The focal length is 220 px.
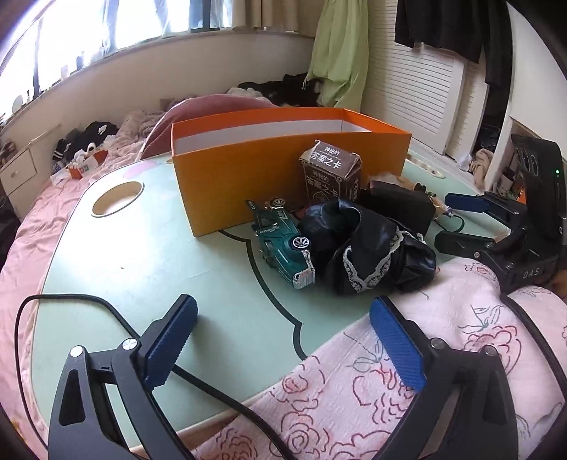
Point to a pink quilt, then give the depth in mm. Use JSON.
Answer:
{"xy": [372, 396], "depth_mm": 68}

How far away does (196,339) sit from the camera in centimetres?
10.2

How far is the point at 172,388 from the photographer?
0.08 metres

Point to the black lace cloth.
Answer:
[369, 255]

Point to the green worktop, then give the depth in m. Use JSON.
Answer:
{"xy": [135, 248], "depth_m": 0.149}

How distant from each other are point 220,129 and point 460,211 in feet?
1.02

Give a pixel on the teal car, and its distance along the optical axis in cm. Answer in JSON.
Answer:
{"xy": [284, 244], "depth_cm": 11.8}

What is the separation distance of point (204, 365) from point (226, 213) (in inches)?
4.19

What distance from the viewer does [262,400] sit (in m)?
0.08

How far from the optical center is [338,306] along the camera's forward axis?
0.12 metres

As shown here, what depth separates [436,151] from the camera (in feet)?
2.31

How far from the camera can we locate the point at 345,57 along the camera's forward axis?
0.76m

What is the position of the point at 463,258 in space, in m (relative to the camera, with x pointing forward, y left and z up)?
(0.118, -0.134, -0.017)

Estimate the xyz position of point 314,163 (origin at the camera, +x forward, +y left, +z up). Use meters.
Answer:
(0.133, -0.021, 0.047)

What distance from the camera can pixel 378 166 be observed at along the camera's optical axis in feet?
0.65

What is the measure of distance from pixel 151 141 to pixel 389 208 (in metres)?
0.37

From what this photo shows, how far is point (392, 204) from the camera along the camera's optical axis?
129mm

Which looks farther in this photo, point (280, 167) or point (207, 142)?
point (207, 142)

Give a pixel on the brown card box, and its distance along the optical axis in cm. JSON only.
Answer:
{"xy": [331, 173], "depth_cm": 12.7}

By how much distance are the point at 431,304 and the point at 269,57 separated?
1.54m

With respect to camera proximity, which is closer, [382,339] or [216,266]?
[382,339]

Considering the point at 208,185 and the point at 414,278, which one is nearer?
the point at 414,278
